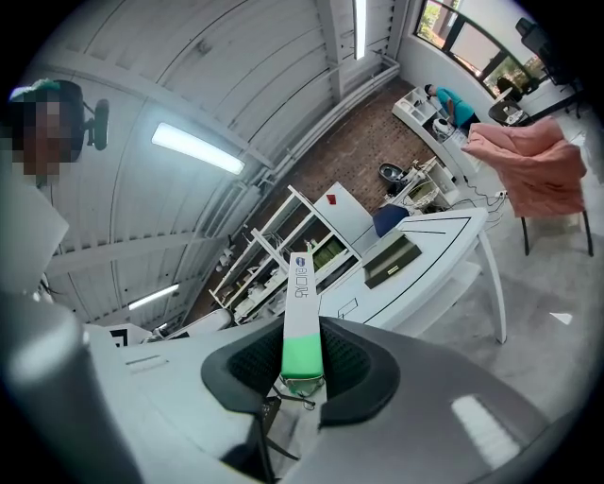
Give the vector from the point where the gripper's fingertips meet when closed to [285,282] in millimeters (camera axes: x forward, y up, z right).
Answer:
(2491, -633, -309)

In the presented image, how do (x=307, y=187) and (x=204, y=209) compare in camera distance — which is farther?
(x=307, y=187)

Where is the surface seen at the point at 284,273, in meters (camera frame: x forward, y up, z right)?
(2.429, -0.491, -0.310)

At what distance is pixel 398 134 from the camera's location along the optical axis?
2.083 metres

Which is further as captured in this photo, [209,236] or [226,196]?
[209,236]

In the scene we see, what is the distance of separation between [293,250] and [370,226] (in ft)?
5.268

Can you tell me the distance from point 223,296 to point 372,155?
439.4 centimetres

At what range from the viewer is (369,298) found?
0.482 meters

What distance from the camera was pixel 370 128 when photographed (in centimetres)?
221.6

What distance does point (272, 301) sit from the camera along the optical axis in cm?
259.8

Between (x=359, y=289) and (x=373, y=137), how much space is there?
305.3 cm

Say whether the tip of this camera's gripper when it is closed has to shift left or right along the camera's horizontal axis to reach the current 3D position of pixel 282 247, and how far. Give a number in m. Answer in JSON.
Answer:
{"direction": "left", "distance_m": 0.330}

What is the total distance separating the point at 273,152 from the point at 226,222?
5.457 feet

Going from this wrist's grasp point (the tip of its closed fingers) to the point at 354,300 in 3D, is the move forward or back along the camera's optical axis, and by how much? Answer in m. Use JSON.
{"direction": "forward", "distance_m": 0.452}

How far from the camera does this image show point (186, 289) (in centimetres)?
375.3

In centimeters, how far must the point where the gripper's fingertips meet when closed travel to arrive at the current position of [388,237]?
72.0

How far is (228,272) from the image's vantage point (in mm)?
2683

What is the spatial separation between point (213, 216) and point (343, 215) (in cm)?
240.9

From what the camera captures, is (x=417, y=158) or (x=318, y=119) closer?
(x=417, y=158)

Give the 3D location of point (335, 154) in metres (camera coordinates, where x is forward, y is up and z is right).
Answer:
(2.497, 1.786, 0.651)

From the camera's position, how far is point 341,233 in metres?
2.135

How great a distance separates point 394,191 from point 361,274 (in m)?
2.063

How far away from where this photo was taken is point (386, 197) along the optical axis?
2151mm

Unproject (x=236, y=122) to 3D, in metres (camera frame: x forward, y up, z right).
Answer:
(1.445, 1.628, -0.874)

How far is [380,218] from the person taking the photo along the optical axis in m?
1.590
